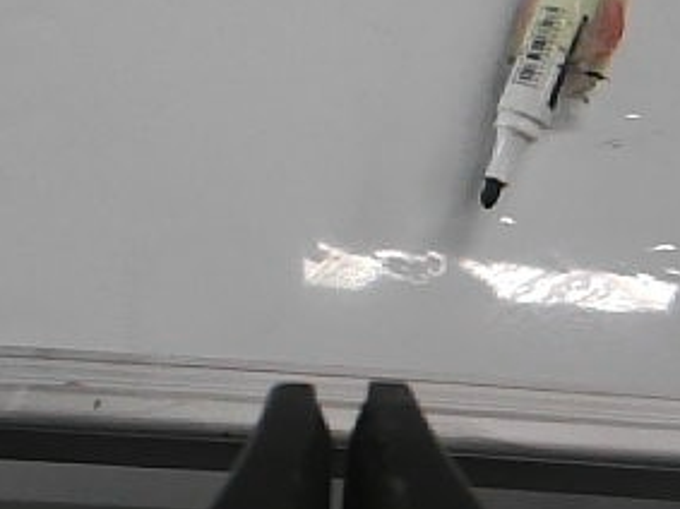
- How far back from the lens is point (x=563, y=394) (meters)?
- Depth: 0.330 m.
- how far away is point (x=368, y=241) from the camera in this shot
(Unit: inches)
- 12.9 in.
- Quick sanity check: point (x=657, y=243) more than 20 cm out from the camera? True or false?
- True.
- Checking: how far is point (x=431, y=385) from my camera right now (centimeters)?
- It's about 32.5 cm away.
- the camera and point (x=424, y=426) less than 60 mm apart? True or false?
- False.
